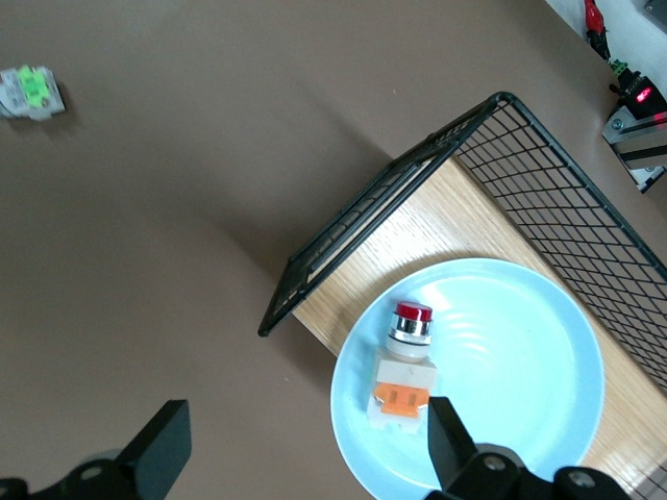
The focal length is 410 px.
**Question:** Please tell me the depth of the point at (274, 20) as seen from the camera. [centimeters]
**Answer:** 40.1 cm

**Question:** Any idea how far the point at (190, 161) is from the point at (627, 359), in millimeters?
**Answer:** 416 mm

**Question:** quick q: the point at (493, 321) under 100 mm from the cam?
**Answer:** no

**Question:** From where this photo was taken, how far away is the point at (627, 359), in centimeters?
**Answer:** 28.8 cm

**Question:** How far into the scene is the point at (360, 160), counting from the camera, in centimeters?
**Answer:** 42.1 cm

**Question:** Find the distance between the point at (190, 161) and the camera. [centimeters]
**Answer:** 41.1 cm

